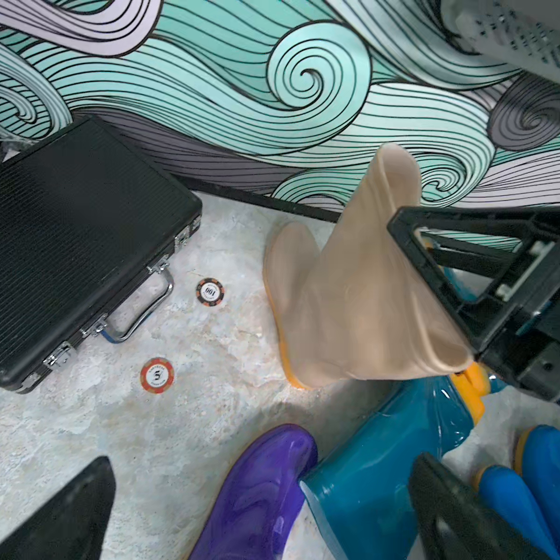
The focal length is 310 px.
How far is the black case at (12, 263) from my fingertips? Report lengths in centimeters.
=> 37.8 centimeters.
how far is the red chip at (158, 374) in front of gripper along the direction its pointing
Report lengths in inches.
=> Close to 9.5 inches.
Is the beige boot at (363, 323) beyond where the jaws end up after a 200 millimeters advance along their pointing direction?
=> no
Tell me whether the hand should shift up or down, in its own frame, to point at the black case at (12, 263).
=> Shift down.
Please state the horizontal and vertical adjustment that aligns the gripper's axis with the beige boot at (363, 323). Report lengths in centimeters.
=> You'd move 8.2 centimeters right and 5.3 centimeters down.
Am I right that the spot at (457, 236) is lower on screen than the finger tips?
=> No.
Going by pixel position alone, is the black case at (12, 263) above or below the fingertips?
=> The black case at (12, 263) appears above the fingertips in the picture.
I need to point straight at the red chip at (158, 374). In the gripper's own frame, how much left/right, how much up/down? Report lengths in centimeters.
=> You'd move 13.0 centimeters left and 18.2 centimeters down.
